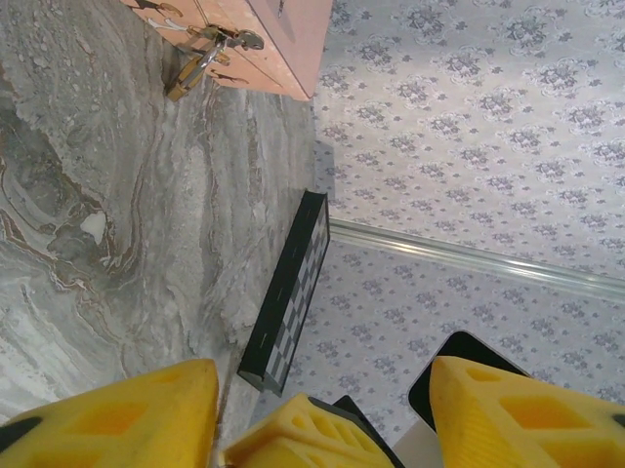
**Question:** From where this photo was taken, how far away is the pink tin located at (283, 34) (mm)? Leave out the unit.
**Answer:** 247

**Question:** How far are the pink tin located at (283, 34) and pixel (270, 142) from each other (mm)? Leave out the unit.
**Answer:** 258

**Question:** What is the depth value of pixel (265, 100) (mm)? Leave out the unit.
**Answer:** 457

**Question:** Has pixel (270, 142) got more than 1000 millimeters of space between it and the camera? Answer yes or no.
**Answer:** No.

